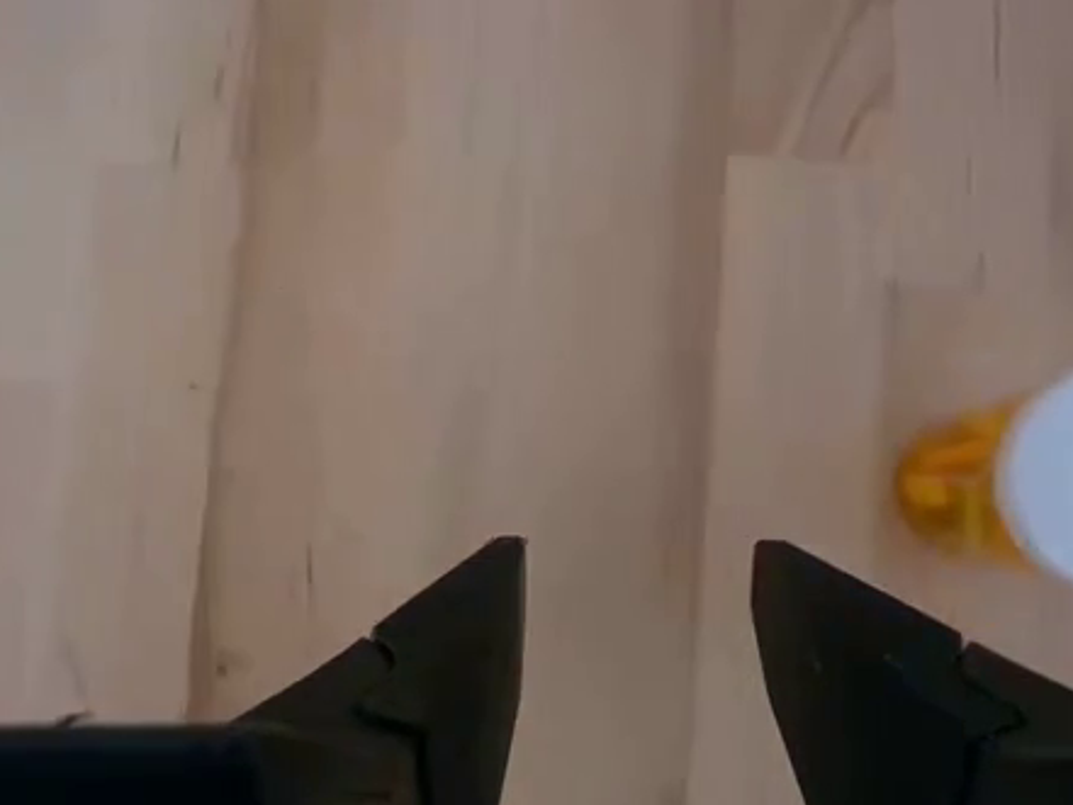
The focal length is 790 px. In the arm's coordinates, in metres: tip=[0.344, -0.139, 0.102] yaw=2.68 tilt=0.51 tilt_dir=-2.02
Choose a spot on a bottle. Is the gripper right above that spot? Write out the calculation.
Bottle: at (1059, 477)
Spot straight below the gripper: (617, 579)
Gap right in the image ≈ 0.083 m
Gap up in the image ≈ 0.019 m
Image right, in the arm's axes = (cos(yaw), sin(yaw)) = (cos(2.68), sin(2.68)) = (-0.895, 0.445)
Image up, in the arm's axes = (-sin(yaw), cos(yaw)) = (-0.445, -0.895)
Move = gap right × image right + gap up × image up = 0.083 × (-0.895, 0.445) + 0.019 × (-0.445, -0.895) = (-0.083, 0.020) m
Target = tip + move = (0.344, -0.139) + (-0.083, 0.020) = (0.261, -0.119) m
Distance to move = √((-0.083)² + 0.020²) = 0.085 m
Lined up (within 0.02 m)? 0.085 ≥ 0.02, so no
